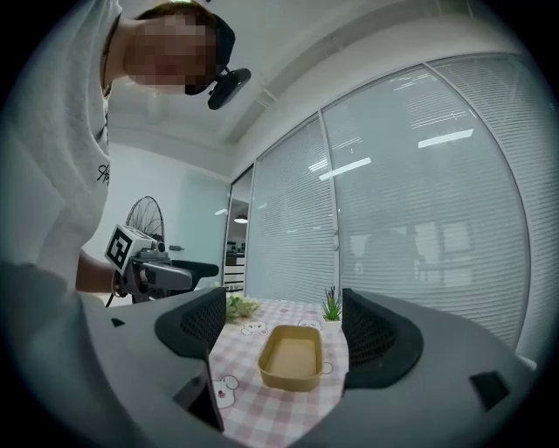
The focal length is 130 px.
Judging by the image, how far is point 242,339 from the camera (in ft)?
0.903

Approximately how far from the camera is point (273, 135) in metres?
1.548

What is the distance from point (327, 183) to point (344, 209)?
0.245 metres

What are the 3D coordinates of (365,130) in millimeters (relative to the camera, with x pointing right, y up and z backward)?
(574, 648, -702)

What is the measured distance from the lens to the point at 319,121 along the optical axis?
1039mm

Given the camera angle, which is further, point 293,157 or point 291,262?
point 293,157

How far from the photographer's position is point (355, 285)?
63.6 cm

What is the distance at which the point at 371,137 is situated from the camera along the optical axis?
670 mm

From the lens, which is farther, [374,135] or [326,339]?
[374,135]

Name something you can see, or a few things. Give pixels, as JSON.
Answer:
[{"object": "container", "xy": [293, 358]}]

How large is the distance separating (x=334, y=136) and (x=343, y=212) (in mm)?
635

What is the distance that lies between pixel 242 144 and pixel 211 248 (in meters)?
2.094

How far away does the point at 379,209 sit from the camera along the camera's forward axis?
24.16 inches

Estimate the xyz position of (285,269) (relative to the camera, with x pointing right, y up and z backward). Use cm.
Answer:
(2.7, -36.8, -105.2)

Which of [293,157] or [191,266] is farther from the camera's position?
[293,157]

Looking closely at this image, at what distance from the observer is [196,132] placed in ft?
6.845

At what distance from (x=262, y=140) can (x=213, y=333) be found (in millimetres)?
2158

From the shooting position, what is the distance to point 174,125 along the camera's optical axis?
5.775 feet
